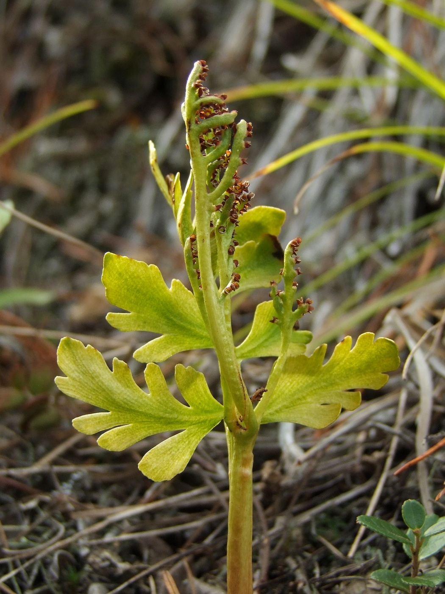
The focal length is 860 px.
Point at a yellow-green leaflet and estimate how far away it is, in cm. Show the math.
Position in the image: (139, 407)
Edge pixels: (58, 363), (201, 438)
Span in pixels = sqrt((201 - 58)**2 + (438 - 363)**2) = 161 px
Actual span ~ 1.5 cm
Depth = focal length * actual span / span in pixels = 860 * 1.5 / 161 = 8.0 cm
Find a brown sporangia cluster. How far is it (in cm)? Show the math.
Position in the image: (219, 169)
Edge pixels: (203, 60), (235, 289)
Span in pixels = sqrt((235 - 203)**2 + (289 - 60)**2) = 231 px
Actual span ~ 2.1 cm
Depth = focal length * actual span / span in pixels = 860 * 2.1 / 231 = 7.8 cm
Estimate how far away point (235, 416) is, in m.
0.08
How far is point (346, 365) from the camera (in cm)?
8.1
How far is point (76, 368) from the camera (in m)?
0.08
